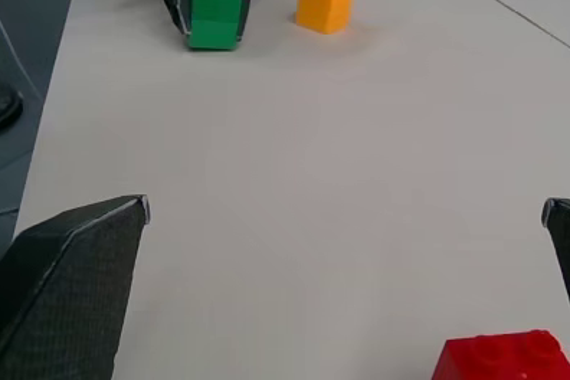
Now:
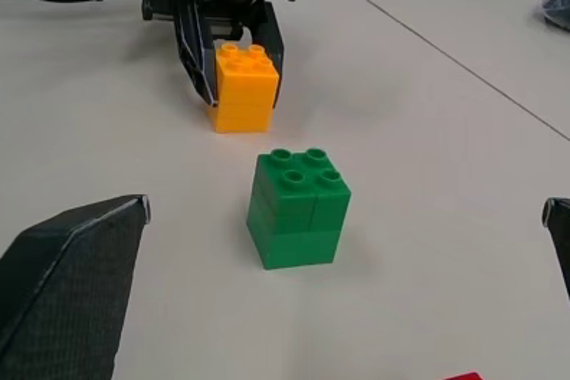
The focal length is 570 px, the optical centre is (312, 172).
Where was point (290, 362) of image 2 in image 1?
[363, 316]
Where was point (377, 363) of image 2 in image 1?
[452, 326]
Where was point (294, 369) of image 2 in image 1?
[367, 323]
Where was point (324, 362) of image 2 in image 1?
[398, 320]
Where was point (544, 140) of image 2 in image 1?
out of view
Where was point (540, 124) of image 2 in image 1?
out of view
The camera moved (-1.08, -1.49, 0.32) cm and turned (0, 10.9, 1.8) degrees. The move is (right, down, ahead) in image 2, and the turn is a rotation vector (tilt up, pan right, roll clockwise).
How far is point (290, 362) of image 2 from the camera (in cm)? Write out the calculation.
Match in image 1: (363, 316)
Lens distortion: small
Corrected for the turn = (363, 316) rotated by (0, -10.9, -1.8) degrees = (259, 316)
Parallax in y = 316 − 362 = -46 px
Pixels from centre = 316 − 172 = 144 px
Depth = (focal length × move down − pixels from centre × move ahead) / parallax = (570 × (-1.49) − 144 × 0.32) / (-46) = (-849.3 − 46.08) / (-46) = -895.38 / (-46) = 19.5 cm
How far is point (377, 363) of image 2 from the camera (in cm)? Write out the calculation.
Match in image 1: (452, 326)
Lens distortion: small
Corrected for the turn = (452, 326) rotated by (0, -10.9, -1.8) degrees = (345, 319)
Parallax in y = 319 − 363 = -44 px
Pixels from centre = 319 − 172 = 147 px
Depth = (focal length × move down − pixels from centre × move ahead) / parallax = (570 × (-1.49) − 147 × 0.32) / (-44) = (-849.3 − 47.04) / (-44) = -896.34 / (-44) = 20.4 cm
